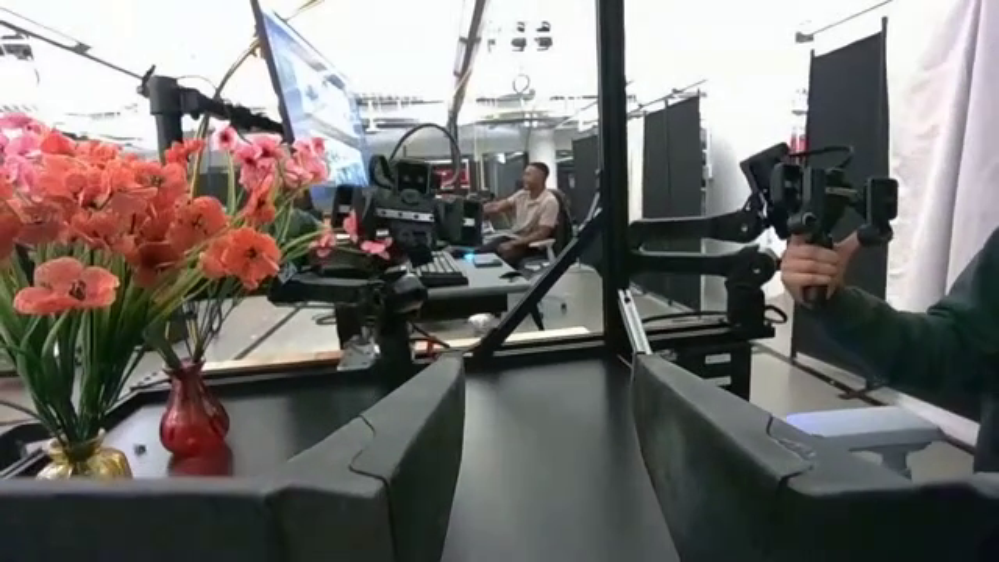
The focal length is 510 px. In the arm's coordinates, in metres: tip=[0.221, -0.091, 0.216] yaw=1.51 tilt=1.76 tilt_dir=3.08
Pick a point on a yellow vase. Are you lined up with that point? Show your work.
Yellow vase: pixel (85, 459)
Where the gripper would land, going straight down: below the image
Gap right in the image ≈ -0.329 m
Gap up in the image ≈ 0.243 m
Image right, in the arm's axes = (cos(yaw), sin(yaw)) = (cos(1.51), sin(1.51)) = (0.061, 0.998)
Image up, in the arm's axes = (-sin(yaw), cos(yaw)) = (-0.998, 0.061)
Move = gap right · image right + gap up · image up = -0.329 · (0.061, 0.998) + 0.243 · (-0.998, 0.061) = (-0.263, -0.314) m
New position = tip + move = (0.221, -0.091) + (-0.263, -0.314) = (-0.042, -0.405) m
Length of the move = √((-0.263)² + (-0.314)²) = 0.410 m
Lined up (within 0.02 m)? 0.410 ≥ 0.02, so no
